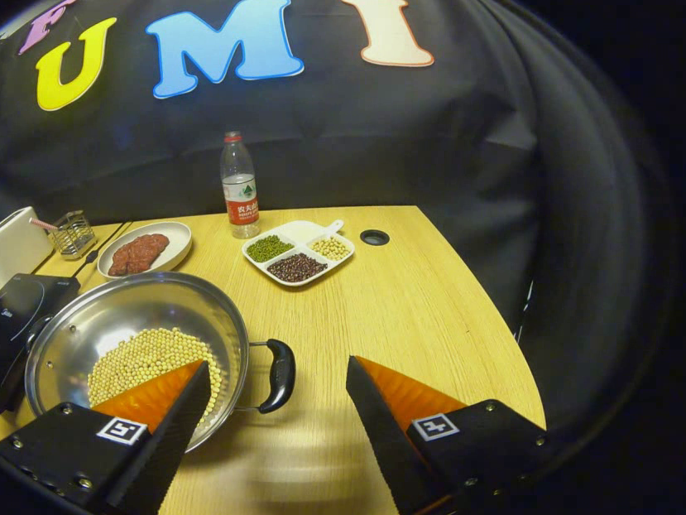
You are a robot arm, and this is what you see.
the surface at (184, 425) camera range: 0.080 m
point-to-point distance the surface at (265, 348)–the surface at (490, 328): 0.300 m
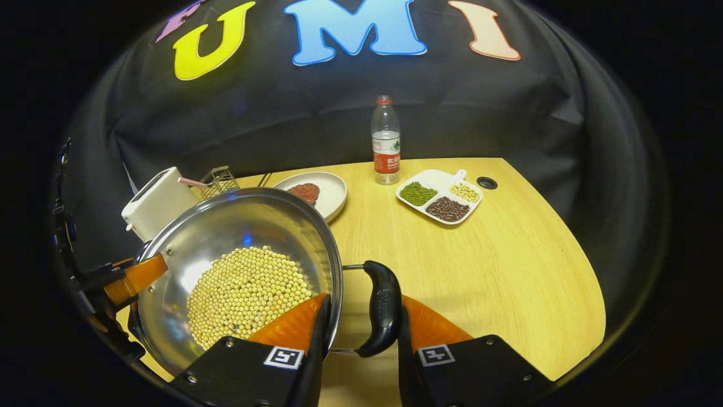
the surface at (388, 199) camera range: 0.440 m
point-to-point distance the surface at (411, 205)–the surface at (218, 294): 0.363 m
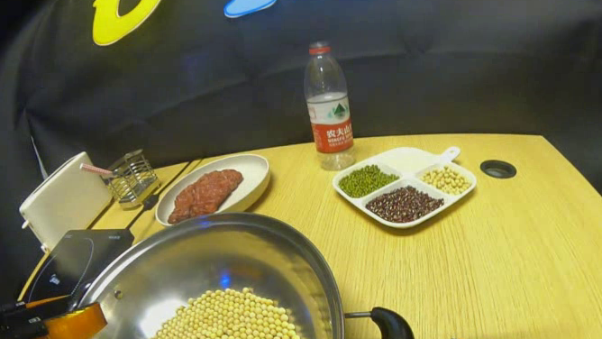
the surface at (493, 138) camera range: 0.446 m
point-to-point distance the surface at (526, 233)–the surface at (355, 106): 0.395 m
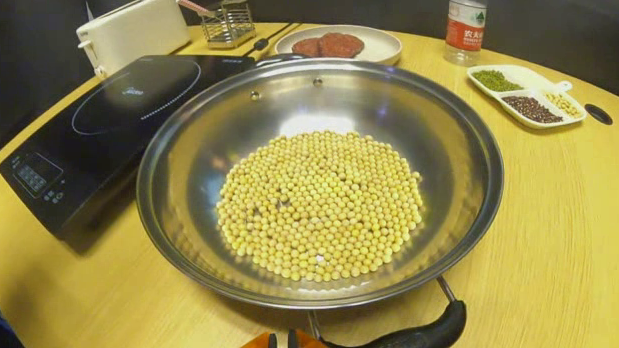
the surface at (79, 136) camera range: 0.308 m
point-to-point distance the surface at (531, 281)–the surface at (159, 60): 0.581 m
